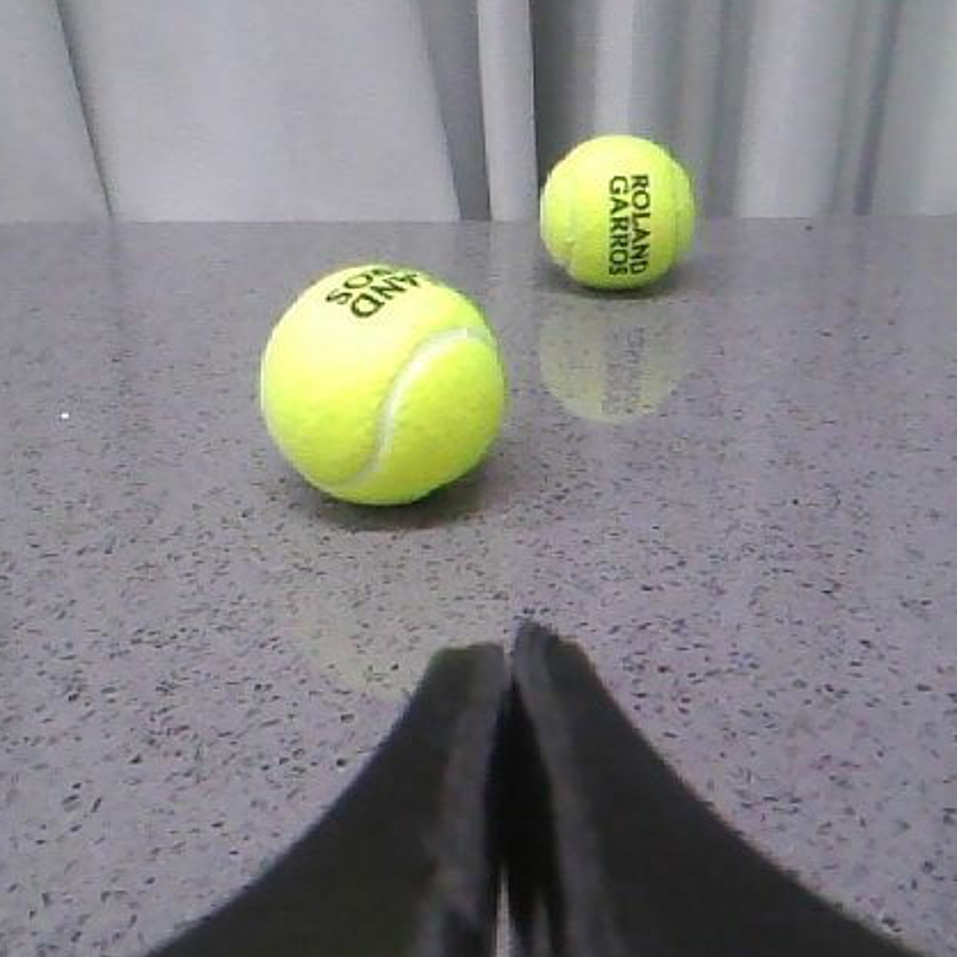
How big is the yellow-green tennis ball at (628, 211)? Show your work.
Physical size ≈ 6.8 cm
Endpoints: (541, 211), (694, 211)
Apparent size = 694 − 541 = 153 px
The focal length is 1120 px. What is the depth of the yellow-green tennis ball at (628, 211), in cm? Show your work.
Depth = focal length × physical size ÷ apparent size = 1120 × 6.8 ÷ 153 = 49.8 cm
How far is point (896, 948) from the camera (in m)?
0.07
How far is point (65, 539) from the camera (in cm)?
31.5
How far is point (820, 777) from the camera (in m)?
0.22
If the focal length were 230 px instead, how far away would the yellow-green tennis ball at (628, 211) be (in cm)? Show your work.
Depth = focal length × physical size ÷ apparent size = 230 × 6.8 ÷ 153 = 10.2 cm
